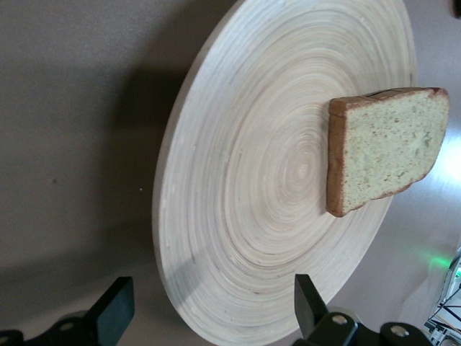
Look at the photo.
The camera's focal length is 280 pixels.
Along the camera's axes (x right, y down, z forward), how many centimeters is the bread from the gripper's fingertips in x, in y, and in z? Make each value positive if it lies on that axis's positive side of the fingertips. (15.7, -10.3, 10.0)
